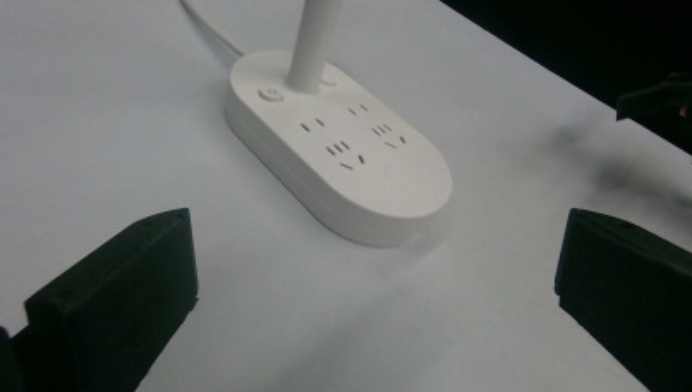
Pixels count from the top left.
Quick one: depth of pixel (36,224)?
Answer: 17.2 cm
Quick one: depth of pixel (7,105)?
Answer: 21.3 cm
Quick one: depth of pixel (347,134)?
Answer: 24.2 cm
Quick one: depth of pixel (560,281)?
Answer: 8.6 cm
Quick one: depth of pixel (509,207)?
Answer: 29.8 cm
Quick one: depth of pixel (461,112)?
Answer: 38.3 cm
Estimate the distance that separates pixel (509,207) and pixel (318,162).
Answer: 17.0 cm
